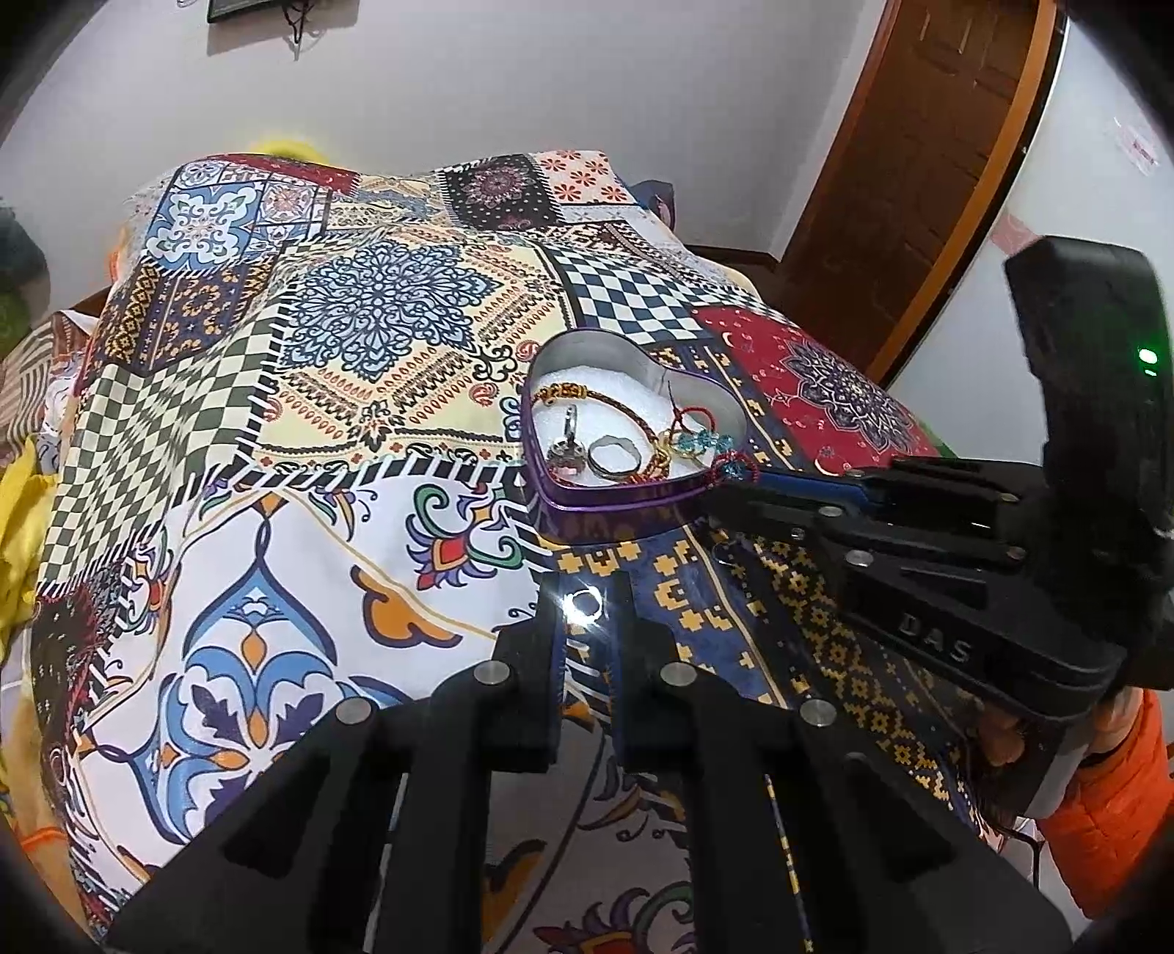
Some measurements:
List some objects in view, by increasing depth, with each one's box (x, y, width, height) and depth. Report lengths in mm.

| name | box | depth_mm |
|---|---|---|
| purple heart-shaped tin | [521, 329, 227, 214] | 160 |
| gold bracelet | [532, 382, 138, 102] | 175 |
| silver ring | [546, 404, 42, 71] | 176 |

